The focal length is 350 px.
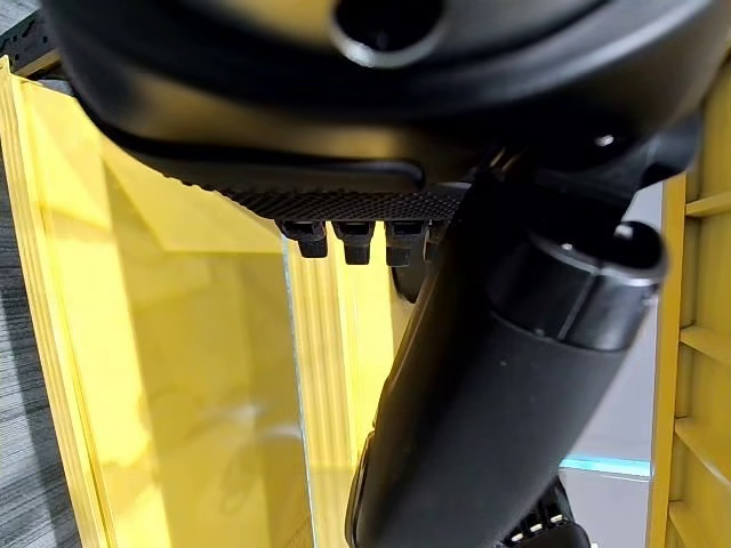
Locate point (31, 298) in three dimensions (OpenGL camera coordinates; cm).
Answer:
(-36.8, -1.2, -35.7)

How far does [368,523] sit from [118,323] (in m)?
0.480

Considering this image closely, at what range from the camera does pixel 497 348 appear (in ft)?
0.165

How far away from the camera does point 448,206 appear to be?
0.277 ft

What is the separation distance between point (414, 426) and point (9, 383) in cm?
69.7

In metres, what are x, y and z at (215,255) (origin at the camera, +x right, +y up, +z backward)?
(-0.270, 0.051, -0.556)

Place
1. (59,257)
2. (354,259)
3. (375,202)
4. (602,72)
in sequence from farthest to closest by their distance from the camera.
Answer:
(59,257), (354,259), (375,202), (602,72)

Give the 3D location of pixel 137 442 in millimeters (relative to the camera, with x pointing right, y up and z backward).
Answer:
(-313, -199, -439)

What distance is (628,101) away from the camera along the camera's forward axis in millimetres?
43

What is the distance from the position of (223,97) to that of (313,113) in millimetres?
12

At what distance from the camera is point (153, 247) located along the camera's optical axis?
1.557 feet

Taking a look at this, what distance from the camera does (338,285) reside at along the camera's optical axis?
9.17 inches

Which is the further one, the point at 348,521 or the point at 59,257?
the point at 59,257

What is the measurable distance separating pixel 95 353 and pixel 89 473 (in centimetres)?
13.3

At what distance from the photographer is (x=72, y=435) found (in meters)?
0.369

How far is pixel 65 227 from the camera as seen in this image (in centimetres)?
38.3

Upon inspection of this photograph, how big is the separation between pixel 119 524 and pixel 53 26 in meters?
0.561

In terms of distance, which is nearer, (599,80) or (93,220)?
(599,80)

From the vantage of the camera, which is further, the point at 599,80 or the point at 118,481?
the point at 118,481

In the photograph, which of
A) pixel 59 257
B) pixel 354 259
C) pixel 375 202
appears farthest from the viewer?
pixel 59 257

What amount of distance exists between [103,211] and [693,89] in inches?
21.35

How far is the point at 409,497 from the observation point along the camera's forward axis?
0.065 meters

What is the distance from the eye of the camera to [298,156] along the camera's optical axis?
5.6 cm
